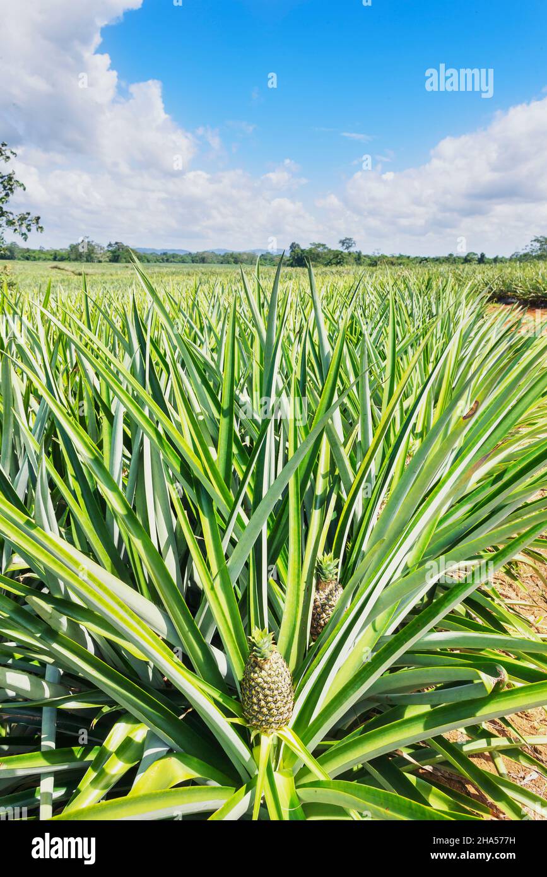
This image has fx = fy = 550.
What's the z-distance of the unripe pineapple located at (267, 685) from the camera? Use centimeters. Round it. 94 centimeters
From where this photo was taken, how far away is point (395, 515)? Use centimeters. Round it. 108 centimeters
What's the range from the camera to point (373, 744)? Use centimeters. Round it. 95 centimeters
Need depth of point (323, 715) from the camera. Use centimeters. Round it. 99 centimeters
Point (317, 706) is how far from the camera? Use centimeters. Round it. 100 centimeters
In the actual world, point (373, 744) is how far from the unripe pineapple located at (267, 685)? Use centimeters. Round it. 21 centimeters
